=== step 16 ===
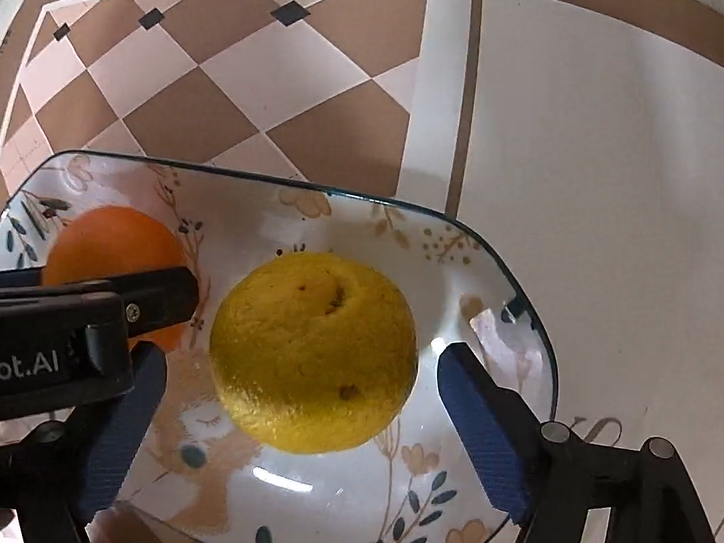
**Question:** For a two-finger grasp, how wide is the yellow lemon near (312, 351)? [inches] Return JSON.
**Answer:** {"estimate_in": 2.2}

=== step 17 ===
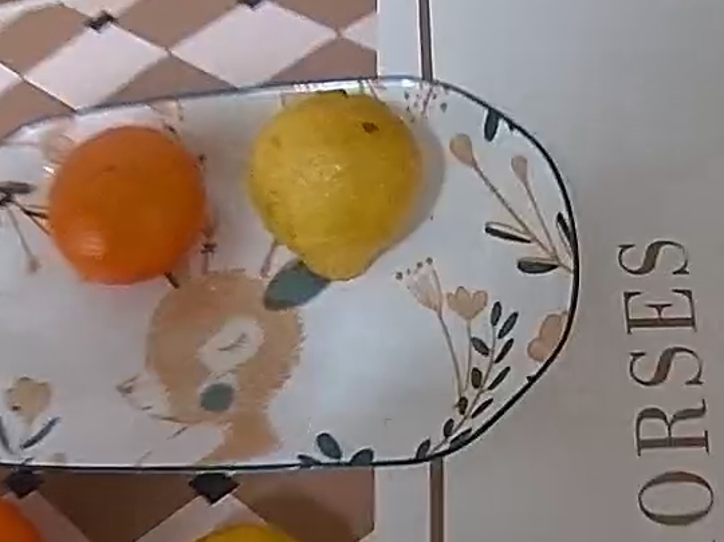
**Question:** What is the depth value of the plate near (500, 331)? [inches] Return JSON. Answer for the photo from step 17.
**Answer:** {"estimate_in": 11.7}

